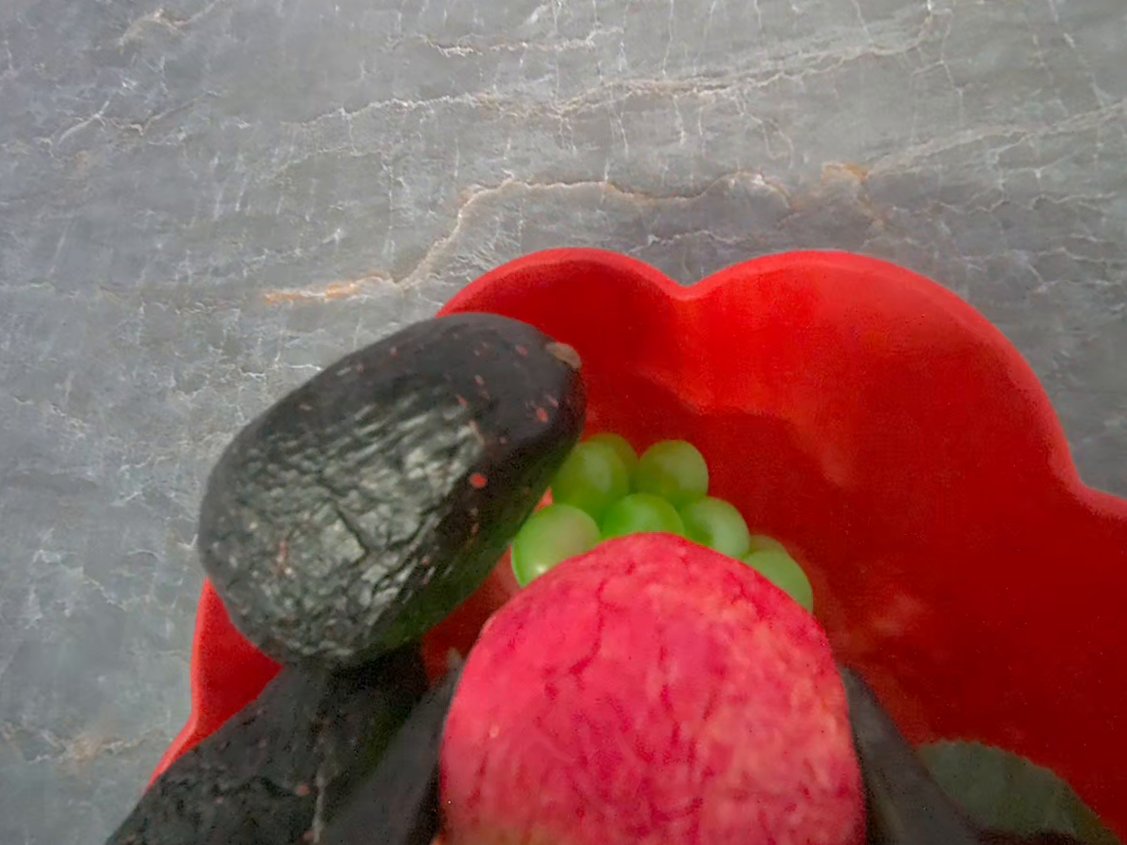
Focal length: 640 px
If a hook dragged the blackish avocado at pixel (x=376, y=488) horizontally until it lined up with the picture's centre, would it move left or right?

Right

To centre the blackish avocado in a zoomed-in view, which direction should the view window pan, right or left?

Left

